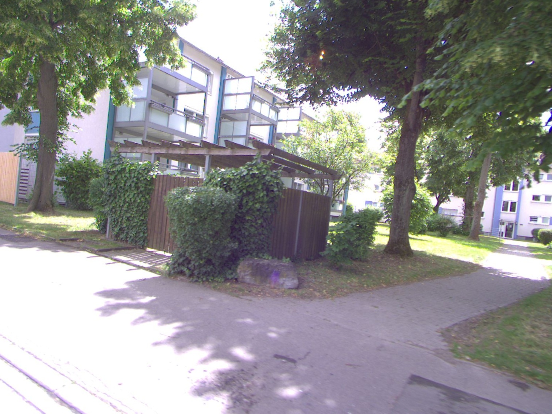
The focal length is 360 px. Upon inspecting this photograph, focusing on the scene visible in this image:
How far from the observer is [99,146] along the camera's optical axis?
17.6 meters

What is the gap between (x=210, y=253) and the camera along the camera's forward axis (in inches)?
233

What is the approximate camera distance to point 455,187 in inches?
1668

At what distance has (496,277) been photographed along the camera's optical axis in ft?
32.6

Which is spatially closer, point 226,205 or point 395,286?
point 226,205

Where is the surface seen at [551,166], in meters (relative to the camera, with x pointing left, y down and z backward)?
(-3.40, -0.47, -4.47)

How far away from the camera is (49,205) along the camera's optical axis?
12.3 m

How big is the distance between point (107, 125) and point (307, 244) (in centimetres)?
1327

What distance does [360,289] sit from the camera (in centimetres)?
664

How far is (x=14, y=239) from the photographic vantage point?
794 centimetres

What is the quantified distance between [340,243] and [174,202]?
140 inches

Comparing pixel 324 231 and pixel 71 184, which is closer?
pixel 324 231

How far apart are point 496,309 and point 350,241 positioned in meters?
2.89

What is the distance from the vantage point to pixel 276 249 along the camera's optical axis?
24.4 feet

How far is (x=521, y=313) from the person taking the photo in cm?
593

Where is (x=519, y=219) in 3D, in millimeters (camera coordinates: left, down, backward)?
(-31515, 1591, -46599)

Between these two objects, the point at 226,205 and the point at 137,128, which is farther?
the point at 137,128

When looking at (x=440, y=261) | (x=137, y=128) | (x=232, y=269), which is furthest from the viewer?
(x=137, y=128)

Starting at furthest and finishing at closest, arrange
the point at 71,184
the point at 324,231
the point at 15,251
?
the point at 71,184, the point at 324,231, the point at 15,251

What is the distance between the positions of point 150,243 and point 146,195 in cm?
106

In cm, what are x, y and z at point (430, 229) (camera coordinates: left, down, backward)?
(-1257, 174, -2934)

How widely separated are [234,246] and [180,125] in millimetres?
13404

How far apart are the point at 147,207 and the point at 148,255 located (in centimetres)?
111
